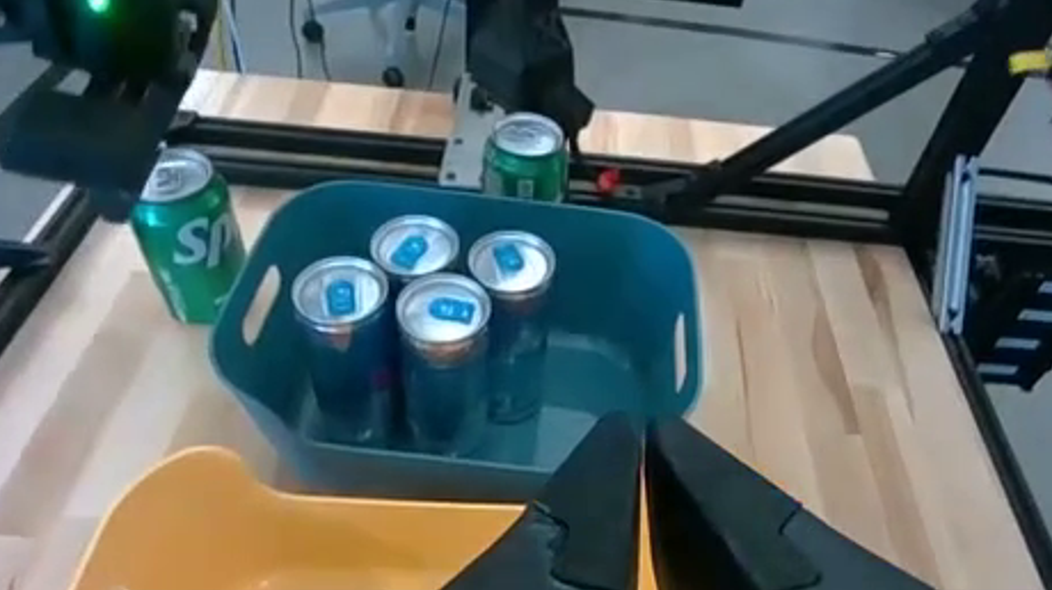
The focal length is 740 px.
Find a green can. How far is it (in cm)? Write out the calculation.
Location: (186, 227)
Edges: (143, 251), (234, 221)
Size in pixels = sqrt((234 - 143)^2 + (251 - 221)^2) = 96 px
Actual size ≈ 6.0 cm
Distance from the camera = focal length * actual size / size in pixels = 740 * 6.0 / 96 = 46.2 cm
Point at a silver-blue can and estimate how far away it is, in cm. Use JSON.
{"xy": [511, 257], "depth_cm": 44.5}
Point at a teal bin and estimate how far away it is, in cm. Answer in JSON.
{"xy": [623, 367], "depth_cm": 56.6}
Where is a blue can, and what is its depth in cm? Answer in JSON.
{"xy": [337, 291], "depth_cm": 41.2}
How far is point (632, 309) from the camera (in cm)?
55.1
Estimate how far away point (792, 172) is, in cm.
75.9
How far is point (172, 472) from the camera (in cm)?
35.0
